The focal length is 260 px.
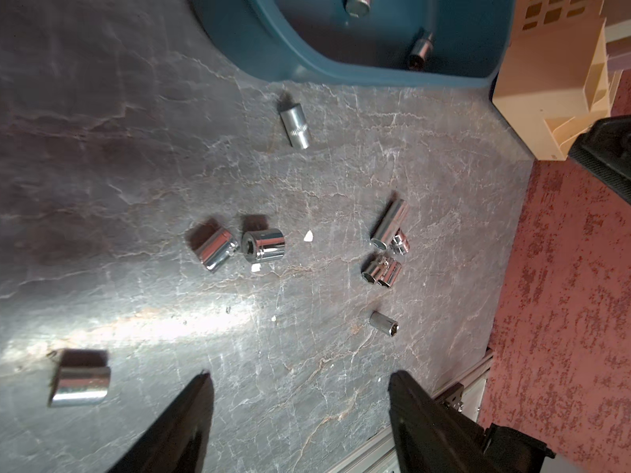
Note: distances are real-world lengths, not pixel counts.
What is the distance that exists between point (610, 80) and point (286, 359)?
2.109 feet

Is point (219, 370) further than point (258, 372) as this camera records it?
No

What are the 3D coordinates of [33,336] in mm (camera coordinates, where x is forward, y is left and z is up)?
(109, 124, -41)

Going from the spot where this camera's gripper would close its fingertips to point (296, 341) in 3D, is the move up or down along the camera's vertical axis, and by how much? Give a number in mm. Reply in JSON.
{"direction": "down", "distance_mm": 31}

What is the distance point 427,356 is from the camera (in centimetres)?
41.6

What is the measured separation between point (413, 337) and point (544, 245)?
0.479 metres

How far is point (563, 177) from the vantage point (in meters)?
0.613

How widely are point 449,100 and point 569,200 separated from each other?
0.496 metres

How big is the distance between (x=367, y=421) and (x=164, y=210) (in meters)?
0.328

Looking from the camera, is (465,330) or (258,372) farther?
(465,330)

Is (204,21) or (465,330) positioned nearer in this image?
(204,21)

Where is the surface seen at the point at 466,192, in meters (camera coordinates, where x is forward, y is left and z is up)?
(0.394, -0.215, 0.058)

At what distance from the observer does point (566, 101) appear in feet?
1.123

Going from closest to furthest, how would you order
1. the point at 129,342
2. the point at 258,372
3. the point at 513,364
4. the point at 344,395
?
the point at 129,342
the point at 258,372
the point at 344,395
the point at 513,364

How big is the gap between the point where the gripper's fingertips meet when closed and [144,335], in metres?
0.098

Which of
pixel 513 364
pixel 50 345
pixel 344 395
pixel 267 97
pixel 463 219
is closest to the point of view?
pixel 50 345

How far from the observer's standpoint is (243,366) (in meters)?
0.188

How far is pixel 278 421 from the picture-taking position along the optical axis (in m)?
0.223

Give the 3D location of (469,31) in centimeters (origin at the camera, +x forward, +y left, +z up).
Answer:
(23.1, -12.9, 16.2)

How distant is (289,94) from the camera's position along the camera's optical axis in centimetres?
17.1

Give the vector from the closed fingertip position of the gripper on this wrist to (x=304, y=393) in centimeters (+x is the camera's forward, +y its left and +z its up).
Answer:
(14.3, 0.5, -8.2)

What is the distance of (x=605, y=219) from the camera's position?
1.863 feet

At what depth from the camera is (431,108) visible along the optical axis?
28.9 centimetres

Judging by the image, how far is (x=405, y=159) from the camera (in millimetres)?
275

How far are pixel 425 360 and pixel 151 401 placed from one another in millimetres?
382

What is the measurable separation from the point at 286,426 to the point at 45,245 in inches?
8.47

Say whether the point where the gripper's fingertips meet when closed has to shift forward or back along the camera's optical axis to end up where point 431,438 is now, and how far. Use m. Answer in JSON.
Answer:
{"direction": "back", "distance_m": 0.027}
